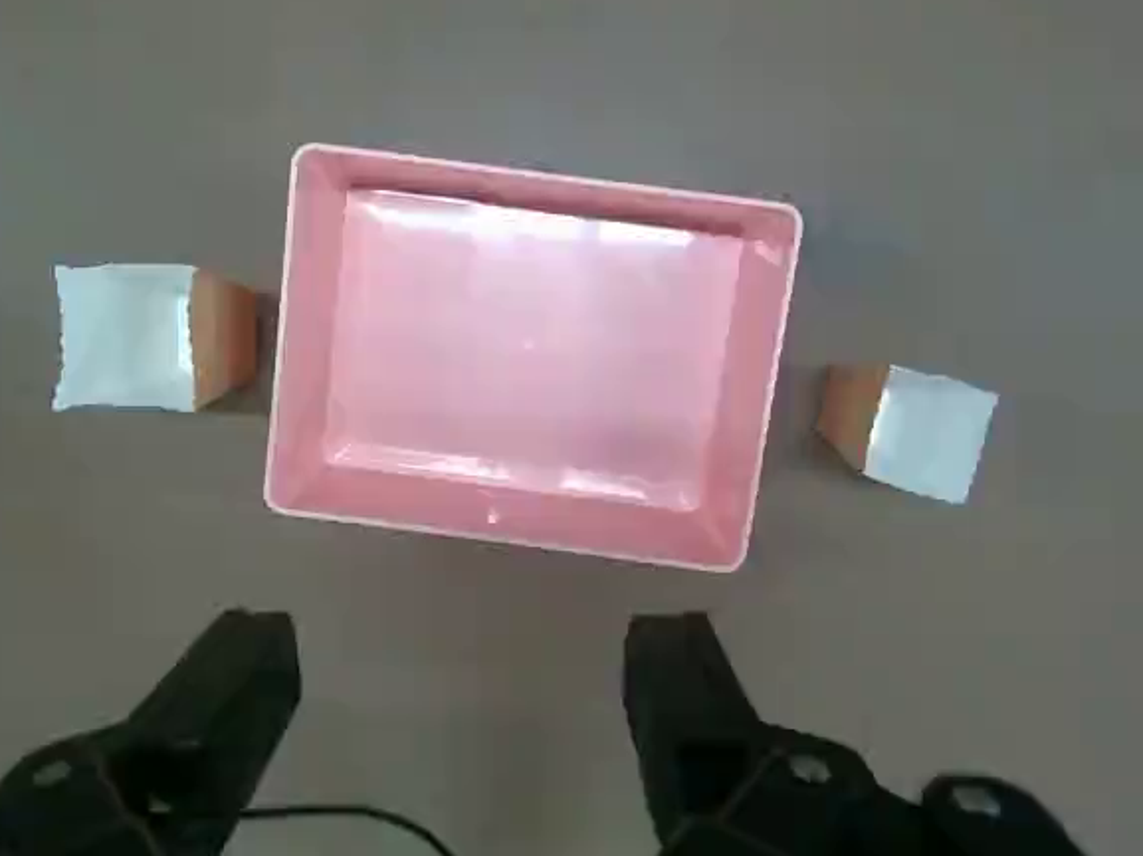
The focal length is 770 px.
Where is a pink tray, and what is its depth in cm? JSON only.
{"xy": [529, 359], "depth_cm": 59.0}
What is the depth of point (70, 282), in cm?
46.1
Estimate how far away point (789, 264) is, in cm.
47.8
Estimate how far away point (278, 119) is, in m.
0.57
